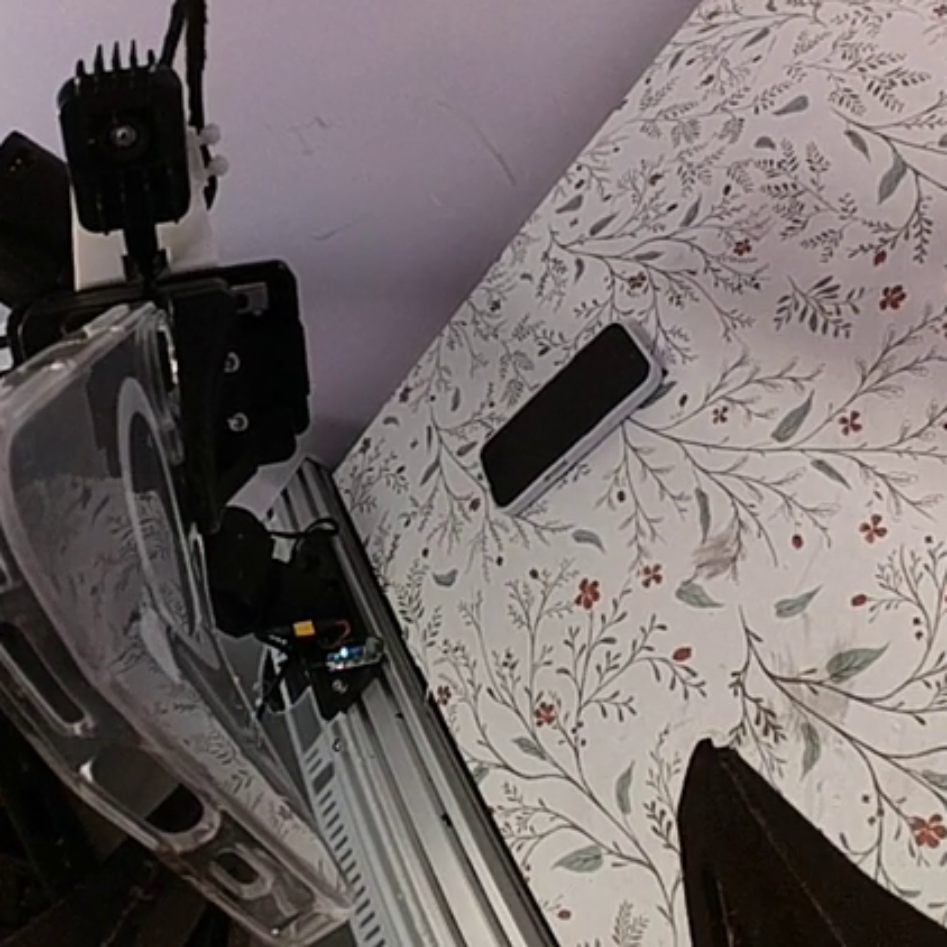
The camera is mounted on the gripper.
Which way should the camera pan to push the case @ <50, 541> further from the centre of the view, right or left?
right

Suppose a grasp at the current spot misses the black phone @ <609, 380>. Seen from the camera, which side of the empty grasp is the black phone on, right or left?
right

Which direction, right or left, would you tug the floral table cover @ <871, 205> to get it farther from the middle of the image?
right

